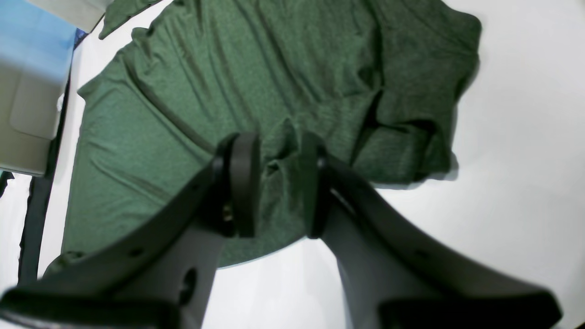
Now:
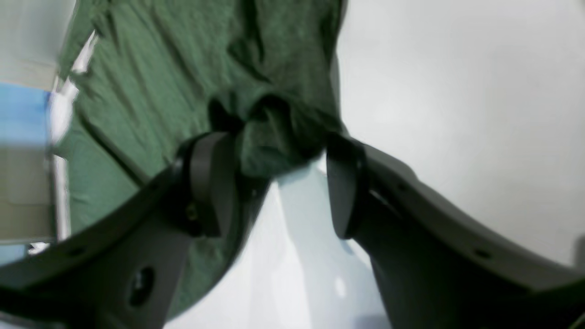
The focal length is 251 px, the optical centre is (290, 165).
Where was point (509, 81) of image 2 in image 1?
out of view
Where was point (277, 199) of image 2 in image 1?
hidden
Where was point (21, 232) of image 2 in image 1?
[17, 161]
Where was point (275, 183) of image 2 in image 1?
hidden
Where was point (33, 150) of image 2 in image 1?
[51, 83]
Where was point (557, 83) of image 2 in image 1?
out of view
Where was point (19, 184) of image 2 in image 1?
[28, 113]
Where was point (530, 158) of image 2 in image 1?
out of view
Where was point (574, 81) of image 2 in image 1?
out of view
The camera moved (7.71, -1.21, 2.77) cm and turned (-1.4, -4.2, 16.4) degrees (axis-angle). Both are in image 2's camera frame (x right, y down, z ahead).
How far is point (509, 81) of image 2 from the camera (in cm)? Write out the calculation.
Match in image 1: out of view, so can't triangulate
Estimated depth ≈ 8.4 cm
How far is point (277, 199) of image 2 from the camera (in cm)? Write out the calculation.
Match in image 1: hidden, so can't triangulate
Estimated depth ≈ 15.3 cm
